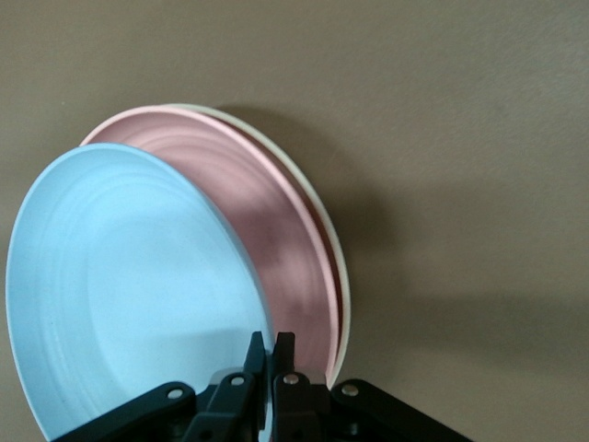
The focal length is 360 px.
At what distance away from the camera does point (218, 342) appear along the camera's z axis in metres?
0.198

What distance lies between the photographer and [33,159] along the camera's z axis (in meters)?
0.296

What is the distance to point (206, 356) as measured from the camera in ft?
0.662

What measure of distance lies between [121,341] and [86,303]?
3.4cm

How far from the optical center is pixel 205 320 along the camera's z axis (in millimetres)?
202

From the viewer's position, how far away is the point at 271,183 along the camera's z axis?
0.194m

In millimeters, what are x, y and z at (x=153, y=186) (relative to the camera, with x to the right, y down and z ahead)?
(-77, -19, 190)

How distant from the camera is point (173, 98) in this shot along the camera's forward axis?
222mm

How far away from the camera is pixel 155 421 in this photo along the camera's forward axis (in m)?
0.099

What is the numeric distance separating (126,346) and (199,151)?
0.437ft

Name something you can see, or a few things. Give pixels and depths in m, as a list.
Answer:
- beige plate [314,207]: 0.189 m

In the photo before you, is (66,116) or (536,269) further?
(66,116)

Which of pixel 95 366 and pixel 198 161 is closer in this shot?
pixel 198 161

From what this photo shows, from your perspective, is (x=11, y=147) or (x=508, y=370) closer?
(x=508, y=370)

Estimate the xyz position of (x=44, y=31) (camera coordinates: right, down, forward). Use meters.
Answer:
(-0.187, -0.141, 0.261)

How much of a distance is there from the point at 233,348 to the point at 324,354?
4.9 centimetres

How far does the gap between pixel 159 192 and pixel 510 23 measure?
0.179 meters

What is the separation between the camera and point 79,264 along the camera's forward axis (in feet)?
0.737
